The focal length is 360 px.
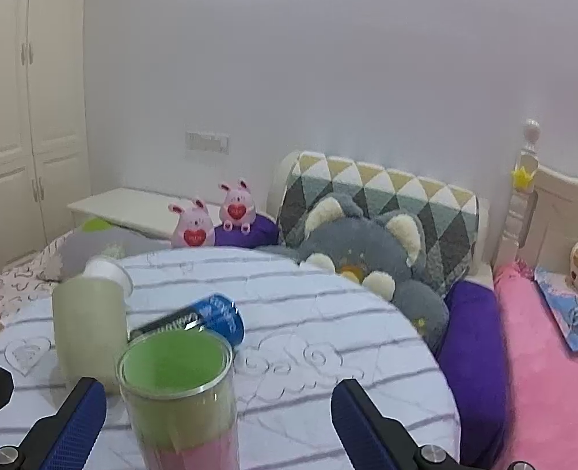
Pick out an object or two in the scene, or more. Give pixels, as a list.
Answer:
- clear canister (186, 427)

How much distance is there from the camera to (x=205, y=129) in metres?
1.510

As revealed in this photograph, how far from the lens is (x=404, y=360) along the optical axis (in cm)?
39.3

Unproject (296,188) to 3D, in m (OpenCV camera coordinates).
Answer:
(0.029, -0.156, 1.197)

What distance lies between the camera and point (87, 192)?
6.433 ft

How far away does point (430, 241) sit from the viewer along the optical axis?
3.349 ft

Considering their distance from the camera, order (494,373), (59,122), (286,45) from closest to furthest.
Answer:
1. (494,373)
2. (286,45)
3. (59,122)

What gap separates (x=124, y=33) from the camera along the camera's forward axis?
1.513 meters

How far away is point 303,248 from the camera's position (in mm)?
1056

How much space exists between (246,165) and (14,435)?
1360 mm

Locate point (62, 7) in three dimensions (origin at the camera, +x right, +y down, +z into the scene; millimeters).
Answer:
(-1167, -1389, 1426)

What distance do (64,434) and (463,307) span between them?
90.6 centimetres

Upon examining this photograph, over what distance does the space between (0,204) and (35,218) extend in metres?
0.254

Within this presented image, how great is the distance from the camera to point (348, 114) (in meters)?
1.231

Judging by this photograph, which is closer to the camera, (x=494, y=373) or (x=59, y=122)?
(x=494, y=373)

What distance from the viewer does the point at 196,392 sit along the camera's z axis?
15.7cm

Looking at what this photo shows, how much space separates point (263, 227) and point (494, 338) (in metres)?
0.756
